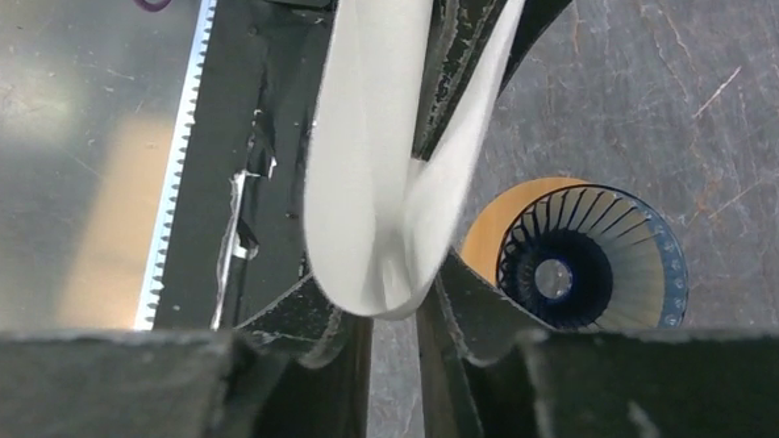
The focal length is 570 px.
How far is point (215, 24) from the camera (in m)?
0.51
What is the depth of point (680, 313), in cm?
27.5
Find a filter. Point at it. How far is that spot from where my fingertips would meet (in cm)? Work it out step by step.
Where the fingertips would meet: pixel (393, 229), depth ≈ 14.9 cm
Filter: pixel (591, 266), depth ≈ 33.8 cm
Ahead = object depth - fingertip depth = 33.8 - 14.9 = 18.9 cm
Right of the fingertips ≈ 11.5 cm
Down from the fingertips ≈ 4.5 cm
Total distance = √(ahead² + right² + down²) = √(18.9² + 11.5² + 4.5²) = 22.6 cm
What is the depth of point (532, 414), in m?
0.04
